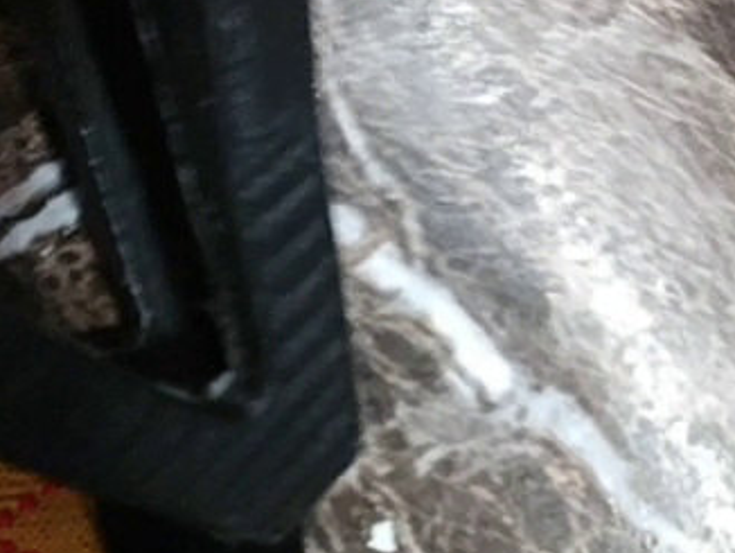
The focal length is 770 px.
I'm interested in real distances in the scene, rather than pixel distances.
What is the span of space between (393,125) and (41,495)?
0.211 ft

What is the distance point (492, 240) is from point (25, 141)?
0.063 meters

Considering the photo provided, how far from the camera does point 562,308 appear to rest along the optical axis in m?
0.096

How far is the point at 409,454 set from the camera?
0.308 feet

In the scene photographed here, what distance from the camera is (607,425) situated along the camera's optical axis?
9.5 cm

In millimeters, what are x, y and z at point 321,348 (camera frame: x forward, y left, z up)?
(66, 4, -6)

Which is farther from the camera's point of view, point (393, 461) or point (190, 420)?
point (393, 461)

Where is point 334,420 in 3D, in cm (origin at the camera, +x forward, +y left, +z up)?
(7.0, 0.3, -1.3)

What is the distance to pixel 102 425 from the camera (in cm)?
5.5

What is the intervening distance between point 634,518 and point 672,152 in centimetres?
4.8

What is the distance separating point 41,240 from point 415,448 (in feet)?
0.181

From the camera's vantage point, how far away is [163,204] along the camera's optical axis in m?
0.075

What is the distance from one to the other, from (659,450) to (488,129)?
0.152 ft

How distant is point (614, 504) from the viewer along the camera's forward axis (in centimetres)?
9.4

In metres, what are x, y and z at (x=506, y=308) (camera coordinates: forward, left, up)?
(0.096, -0.017, -0.004)

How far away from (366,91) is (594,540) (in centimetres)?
6.4

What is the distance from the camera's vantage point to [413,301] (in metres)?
0.096

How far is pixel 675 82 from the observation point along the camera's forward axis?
0.099 metres

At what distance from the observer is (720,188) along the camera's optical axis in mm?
98

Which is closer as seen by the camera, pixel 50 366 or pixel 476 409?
pixel 50 366
